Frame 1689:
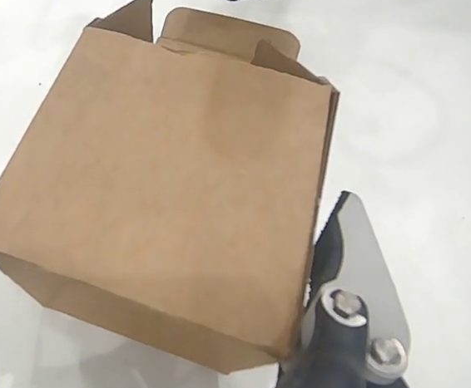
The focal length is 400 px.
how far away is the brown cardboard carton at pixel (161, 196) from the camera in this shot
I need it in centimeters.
9.8 cm

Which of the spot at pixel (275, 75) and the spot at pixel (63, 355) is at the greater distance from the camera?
the spot at pixel (63, 355)

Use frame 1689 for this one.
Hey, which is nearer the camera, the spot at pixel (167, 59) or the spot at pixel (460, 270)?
the spot at pixel (167, 59)

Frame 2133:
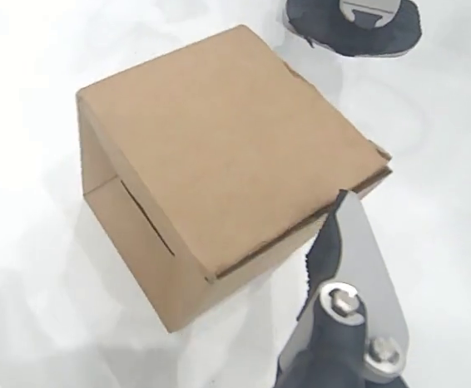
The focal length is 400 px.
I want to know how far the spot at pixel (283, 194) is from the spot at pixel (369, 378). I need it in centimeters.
6.0 cm

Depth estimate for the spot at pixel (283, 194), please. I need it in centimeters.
13.5 cm

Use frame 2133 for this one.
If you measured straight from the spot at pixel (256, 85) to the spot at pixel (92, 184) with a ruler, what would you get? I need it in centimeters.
8.4 cm

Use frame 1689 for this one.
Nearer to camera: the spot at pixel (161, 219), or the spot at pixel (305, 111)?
the spot at pixel (161, 219)

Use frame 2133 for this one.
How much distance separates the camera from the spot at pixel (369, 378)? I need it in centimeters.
8.9 cm

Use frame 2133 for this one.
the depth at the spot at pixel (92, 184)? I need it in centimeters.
17.6 cm

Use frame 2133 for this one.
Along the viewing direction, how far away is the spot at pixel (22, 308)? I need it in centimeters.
16.2 cm

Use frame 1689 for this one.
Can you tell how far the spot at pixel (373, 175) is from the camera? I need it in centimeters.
21.5 cm

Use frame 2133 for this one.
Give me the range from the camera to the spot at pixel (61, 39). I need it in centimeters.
24.7 cm

